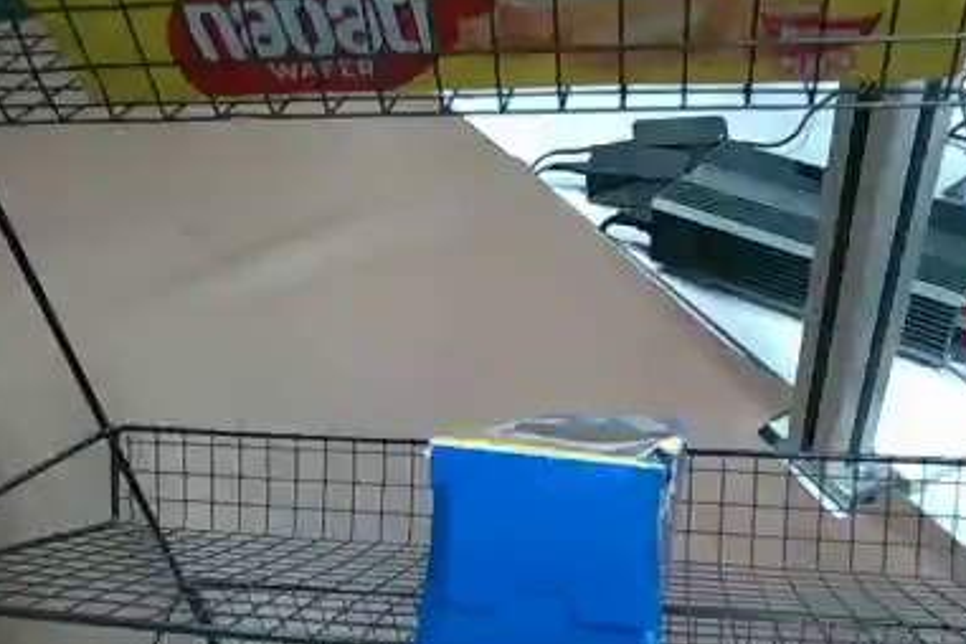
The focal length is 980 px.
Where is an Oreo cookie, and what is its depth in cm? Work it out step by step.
Location: (543, 553)
Edges: (431, 535), (666, 556)
Apparent span = √((666 − 431)² + (556 − 535)²) = 236 px
Actual span ≈ 5.4 cm
Depth = focal length × actual span / apparent span = 980 × 5.4 / 236 = 22.4 cm
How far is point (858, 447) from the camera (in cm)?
59.0
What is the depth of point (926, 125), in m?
0.448
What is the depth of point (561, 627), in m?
0.225
